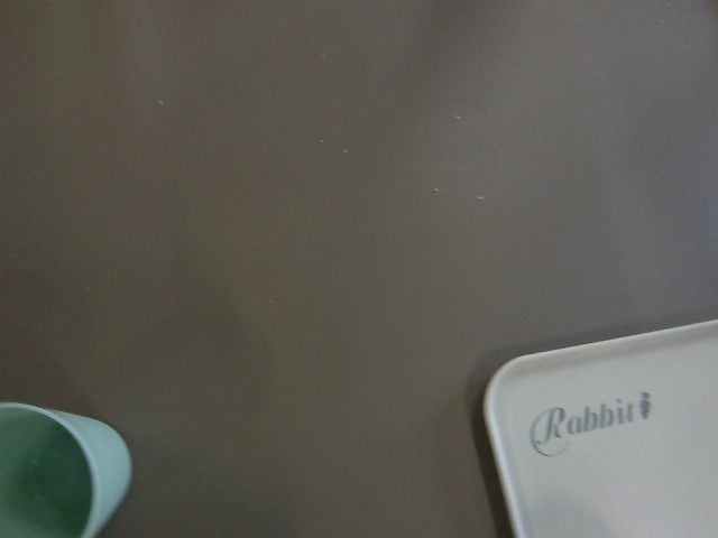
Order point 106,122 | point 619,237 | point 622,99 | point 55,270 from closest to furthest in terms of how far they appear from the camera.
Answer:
point 55,270 < point 106,122 < point 619,237 < point 622,99

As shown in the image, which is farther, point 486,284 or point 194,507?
point 486,284

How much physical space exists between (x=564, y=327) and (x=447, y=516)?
14.3cm

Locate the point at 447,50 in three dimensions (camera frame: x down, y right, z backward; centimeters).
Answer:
(-16.4, 6.5, -38.6)

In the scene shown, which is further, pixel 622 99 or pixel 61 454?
pixel 622 99

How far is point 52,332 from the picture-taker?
309 millimetres

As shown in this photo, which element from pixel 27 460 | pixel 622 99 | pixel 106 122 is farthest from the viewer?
pixel 622 99

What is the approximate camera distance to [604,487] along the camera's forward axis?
32.6 centimetres

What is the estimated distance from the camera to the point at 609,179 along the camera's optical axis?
0.378 m

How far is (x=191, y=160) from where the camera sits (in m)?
0.343

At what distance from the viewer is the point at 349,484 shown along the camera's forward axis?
0.310 m

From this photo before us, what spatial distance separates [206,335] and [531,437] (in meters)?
0.211

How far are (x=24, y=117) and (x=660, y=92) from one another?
45.6cm

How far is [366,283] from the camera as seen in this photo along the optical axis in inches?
13.34

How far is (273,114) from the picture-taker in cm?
35.8

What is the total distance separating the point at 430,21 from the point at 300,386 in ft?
0.923

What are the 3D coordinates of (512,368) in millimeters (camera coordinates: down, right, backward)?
(60, 96, -327)

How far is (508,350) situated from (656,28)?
0.963 feet

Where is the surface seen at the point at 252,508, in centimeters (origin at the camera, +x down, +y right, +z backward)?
(13.6, -6.1, -30.1)

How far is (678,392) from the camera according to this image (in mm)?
346

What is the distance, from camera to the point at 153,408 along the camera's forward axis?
1.004 ft

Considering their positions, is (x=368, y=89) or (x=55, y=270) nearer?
(x=55, y=270)

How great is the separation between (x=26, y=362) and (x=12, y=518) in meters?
0.084
